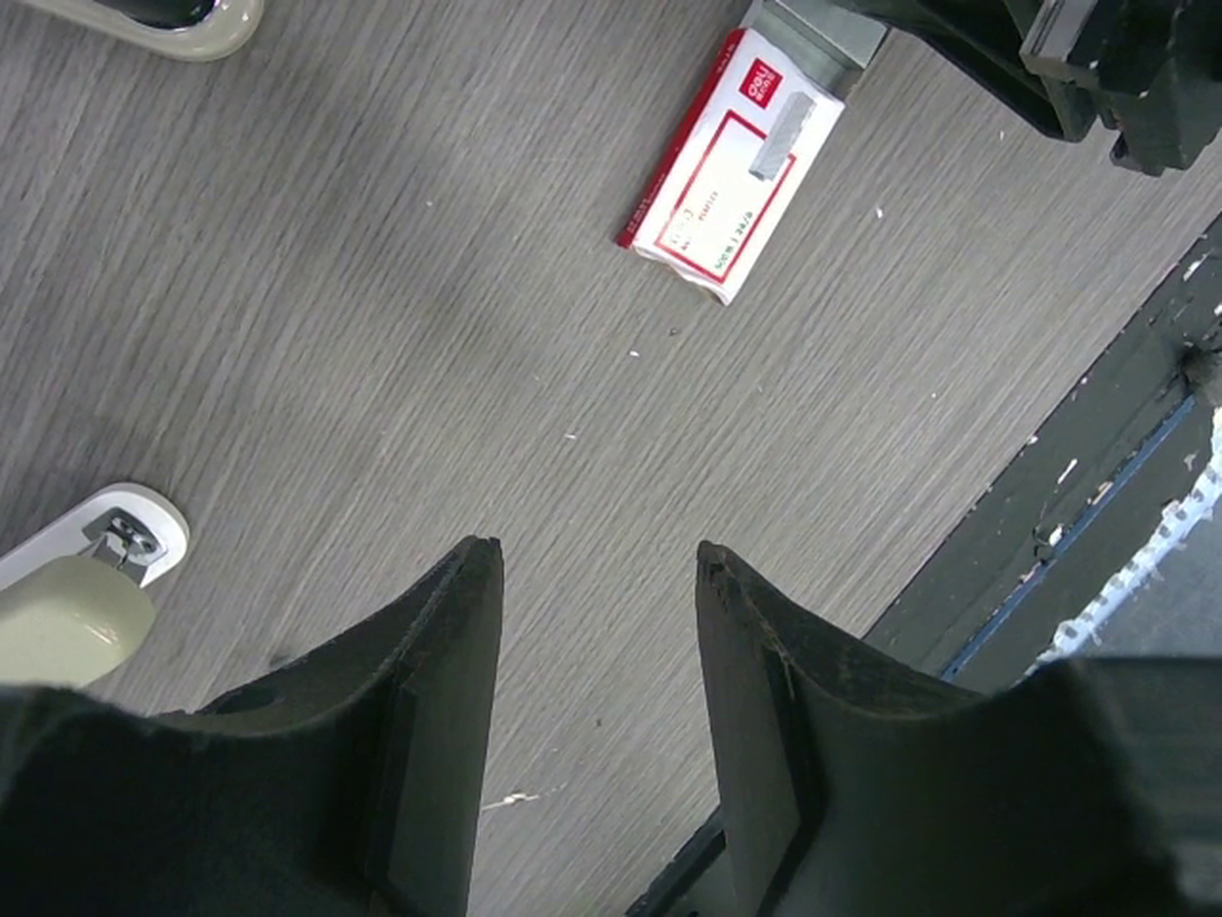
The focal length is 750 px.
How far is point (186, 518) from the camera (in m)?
0.228
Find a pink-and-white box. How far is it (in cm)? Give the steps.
Location: (757, 125)
Edge pixels: (676, 269), (791, 62)
Span in the image = √((791 − 676)² + (269 − 62)²) = 237 px
Actual span ≈ 6.5 cm
Depth = focal length × actual span ÷ span in the image = 750 × 6.5 ÷ 237 = 20.6 cm
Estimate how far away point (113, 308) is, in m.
0.198
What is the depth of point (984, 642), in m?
0.359
